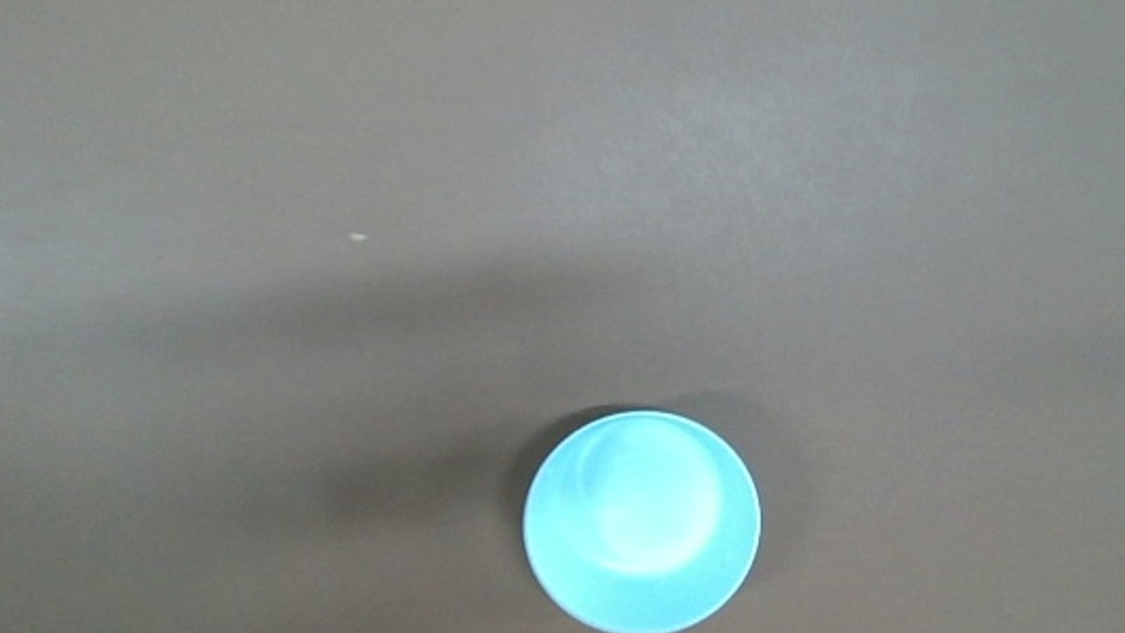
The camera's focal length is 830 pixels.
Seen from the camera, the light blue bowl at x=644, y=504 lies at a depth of 46.2 cm.
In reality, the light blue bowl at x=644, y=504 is 12.3 cm wide.
